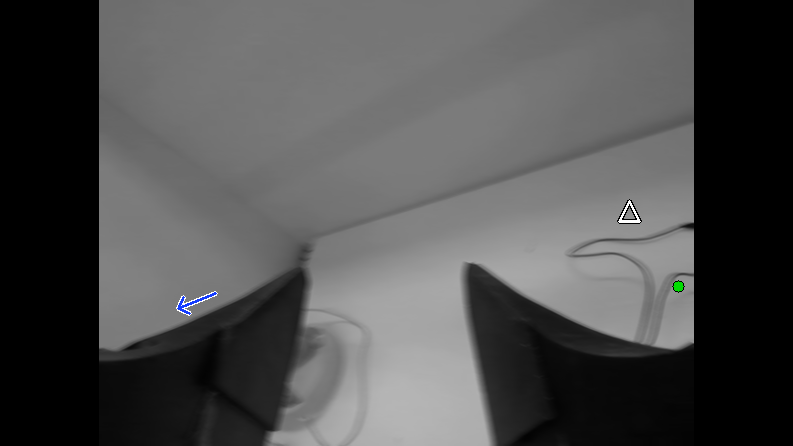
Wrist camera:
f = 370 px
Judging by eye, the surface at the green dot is 468mm from the camera.
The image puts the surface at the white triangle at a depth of 568mm.
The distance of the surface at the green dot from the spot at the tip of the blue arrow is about 928mm.
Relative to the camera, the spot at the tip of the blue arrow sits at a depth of 815mm.
